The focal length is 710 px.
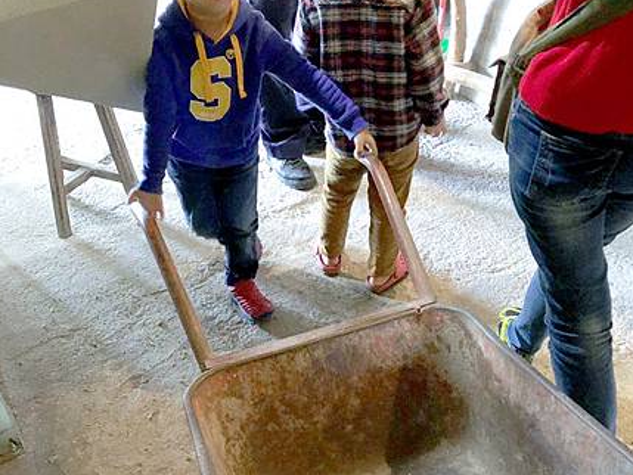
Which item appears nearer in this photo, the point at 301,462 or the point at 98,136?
the point at 301,462

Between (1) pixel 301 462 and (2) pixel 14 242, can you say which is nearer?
(1) pixel 301 462

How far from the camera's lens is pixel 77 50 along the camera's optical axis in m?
1.29

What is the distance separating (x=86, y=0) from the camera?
123 centimetres

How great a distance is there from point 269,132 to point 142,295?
32.0 inches

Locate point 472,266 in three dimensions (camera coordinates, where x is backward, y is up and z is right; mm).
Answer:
(-2208, -90, 483)

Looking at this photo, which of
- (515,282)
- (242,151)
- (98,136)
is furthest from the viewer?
(98,136)

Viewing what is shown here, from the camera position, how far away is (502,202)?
8.16 feet

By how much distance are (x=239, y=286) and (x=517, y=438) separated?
105 cm

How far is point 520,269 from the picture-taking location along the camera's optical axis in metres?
2.18

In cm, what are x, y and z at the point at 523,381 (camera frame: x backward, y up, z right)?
(-115, -23, 33)

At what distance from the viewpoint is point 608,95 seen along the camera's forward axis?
99 cm

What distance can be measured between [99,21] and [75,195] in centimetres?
147

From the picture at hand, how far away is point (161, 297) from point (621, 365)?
4.30 ft

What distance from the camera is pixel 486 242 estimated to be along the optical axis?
7.57 feet

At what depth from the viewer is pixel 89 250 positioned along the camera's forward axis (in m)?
2.35

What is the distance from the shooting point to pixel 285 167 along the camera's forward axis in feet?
8.69

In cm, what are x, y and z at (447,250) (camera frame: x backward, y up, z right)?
(-228, -4, 42)

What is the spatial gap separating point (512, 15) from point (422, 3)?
4.33ft

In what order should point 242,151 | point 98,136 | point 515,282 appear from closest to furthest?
point 242,151 → point 515,282 → point 98,136

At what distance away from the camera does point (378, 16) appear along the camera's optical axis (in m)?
1.68

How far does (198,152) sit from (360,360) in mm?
717

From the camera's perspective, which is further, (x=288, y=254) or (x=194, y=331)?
(x=288, y=254)
